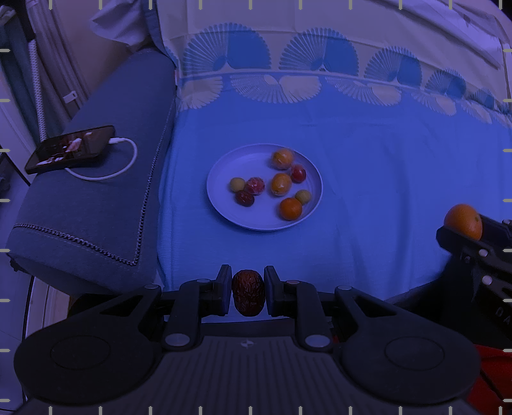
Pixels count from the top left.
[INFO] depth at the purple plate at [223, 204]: 402 mm.
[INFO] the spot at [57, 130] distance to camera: 635 mm.
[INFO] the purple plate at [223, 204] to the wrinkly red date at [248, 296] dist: 288 mm.
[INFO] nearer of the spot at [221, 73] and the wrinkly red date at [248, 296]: The wrinkly red date at [248, 296].
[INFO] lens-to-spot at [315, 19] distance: 524 mm.
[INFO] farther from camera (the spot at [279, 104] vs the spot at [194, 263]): The spot at [279, 104].
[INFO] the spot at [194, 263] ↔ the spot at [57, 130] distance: 801 mm.
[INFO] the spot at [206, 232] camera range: 377 mm.
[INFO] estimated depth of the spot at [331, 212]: 389 mm.
